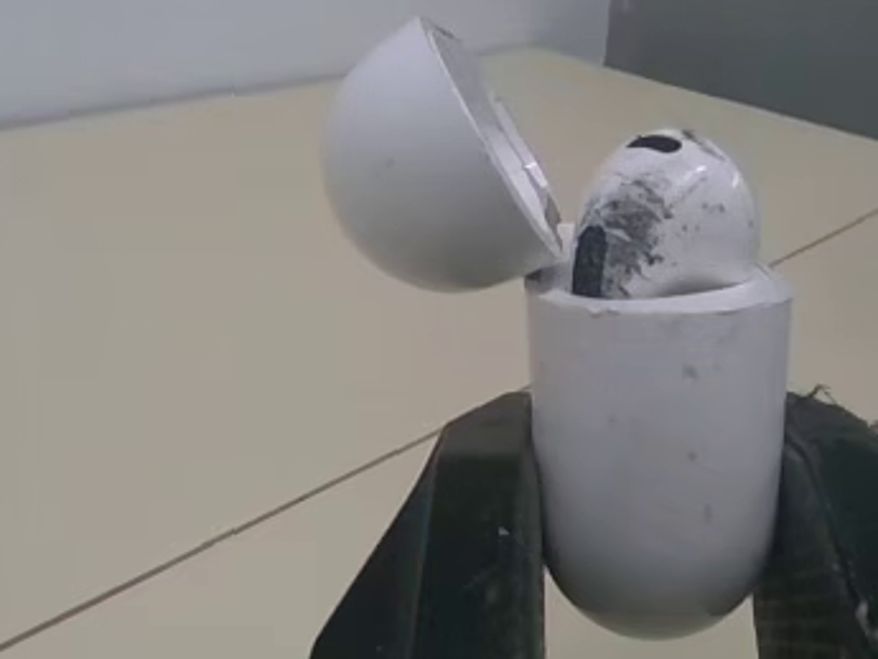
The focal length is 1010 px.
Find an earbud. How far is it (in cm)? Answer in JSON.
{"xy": [670, 212], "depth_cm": 7.2}
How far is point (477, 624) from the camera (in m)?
0.06
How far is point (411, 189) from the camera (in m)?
0.07
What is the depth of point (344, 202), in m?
0.08
